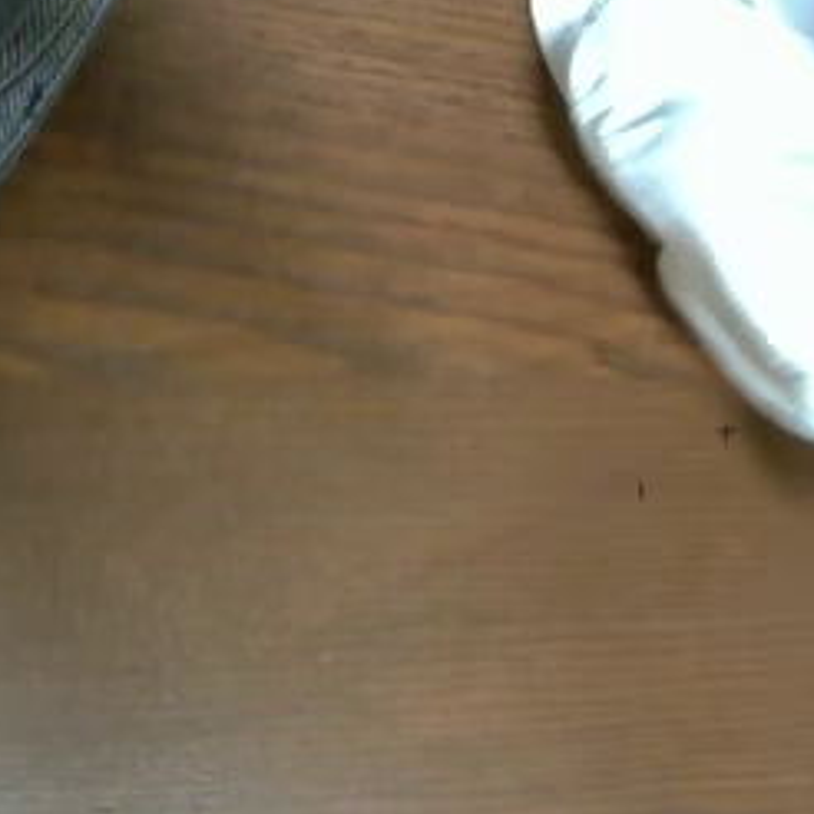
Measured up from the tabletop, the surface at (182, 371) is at 0 centimetres.
